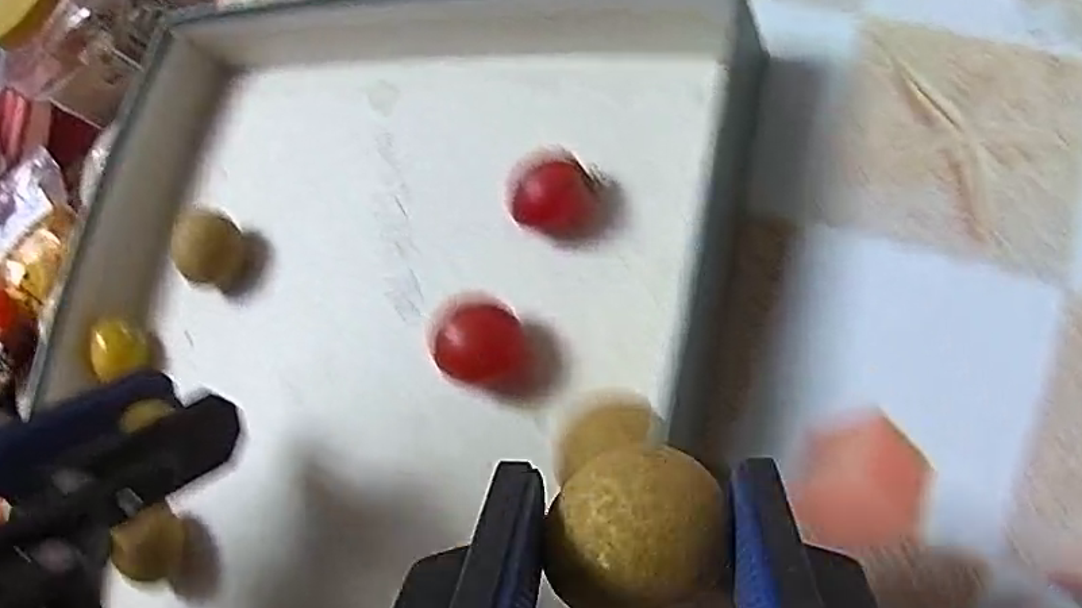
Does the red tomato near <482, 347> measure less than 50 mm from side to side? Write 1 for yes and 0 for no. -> 1
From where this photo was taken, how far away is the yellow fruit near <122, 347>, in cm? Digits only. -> 23.5
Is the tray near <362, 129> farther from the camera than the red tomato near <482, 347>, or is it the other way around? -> tray
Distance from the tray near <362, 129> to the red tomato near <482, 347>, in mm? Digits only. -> 98
